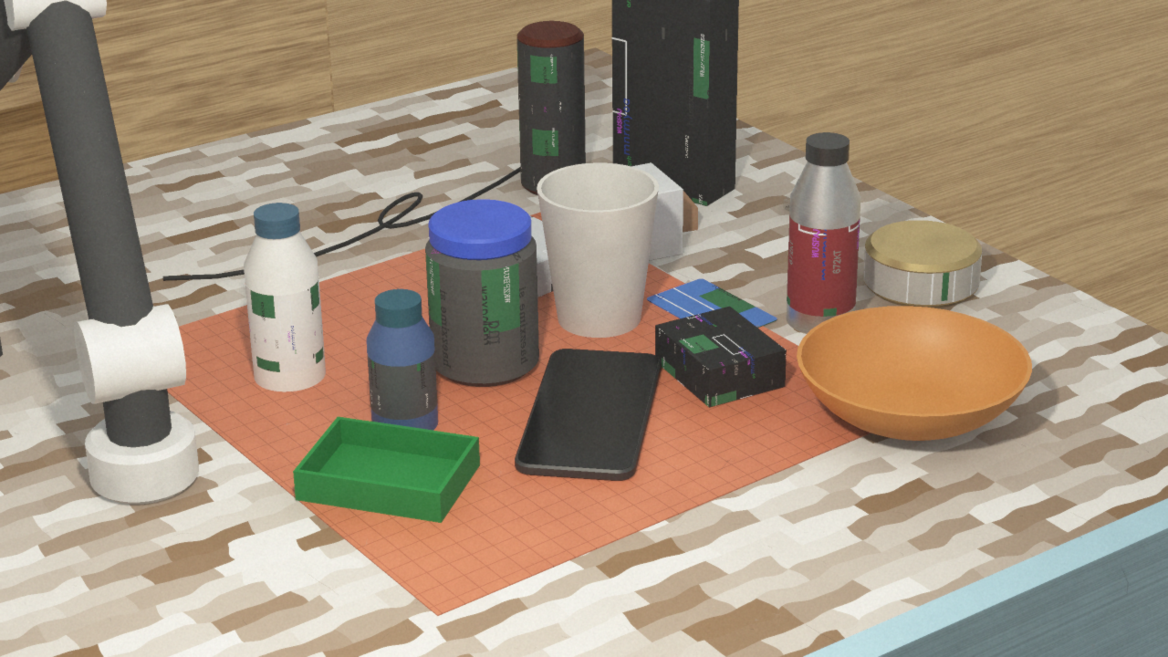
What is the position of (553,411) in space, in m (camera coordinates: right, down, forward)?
(-0.020, 0.055, 1.445)

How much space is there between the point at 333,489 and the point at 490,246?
19.9 centimetres

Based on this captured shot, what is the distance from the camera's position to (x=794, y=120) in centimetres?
405.7

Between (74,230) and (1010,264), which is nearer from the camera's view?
(74,230)

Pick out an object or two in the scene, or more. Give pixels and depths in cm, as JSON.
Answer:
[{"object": "tray", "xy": [387, 469], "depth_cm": 139.3}, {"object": "bowl", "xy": [913, 370], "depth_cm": 149.1}]

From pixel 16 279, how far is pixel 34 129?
1014 millimetres

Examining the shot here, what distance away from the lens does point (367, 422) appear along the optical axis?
55.49 inches

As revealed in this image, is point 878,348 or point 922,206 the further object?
point 922,206

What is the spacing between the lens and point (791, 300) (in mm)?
1559

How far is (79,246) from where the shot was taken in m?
1.34

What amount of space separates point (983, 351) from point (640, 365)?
23.1 cm

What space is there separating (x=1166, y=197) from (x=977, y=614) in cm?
281.1

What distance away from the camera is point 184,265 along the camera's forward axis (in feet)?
5.48

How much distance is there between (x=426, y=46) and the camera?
4.44 meters

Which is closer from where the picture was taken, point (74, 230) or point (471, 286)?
point (74, 230)

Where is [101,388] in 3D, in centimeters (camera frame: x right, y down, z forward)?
(-29.1, 3.6, 132.7)

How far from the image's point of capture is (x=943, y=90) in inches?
164.64

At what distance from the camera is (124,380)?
1.33m
